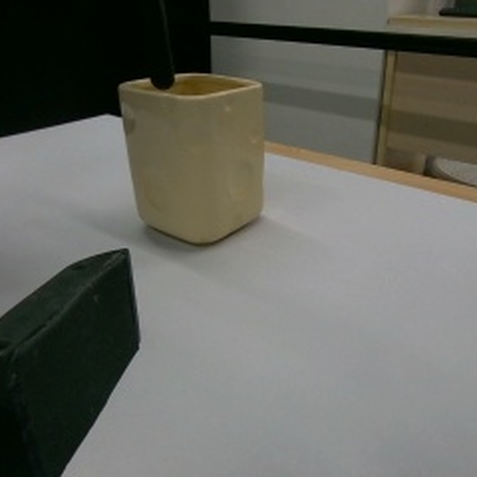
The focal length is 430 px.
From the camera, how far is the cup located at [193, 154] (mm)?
roughly 280 mm

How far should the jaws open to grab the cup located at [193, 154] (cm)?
roughly 9.6 cm

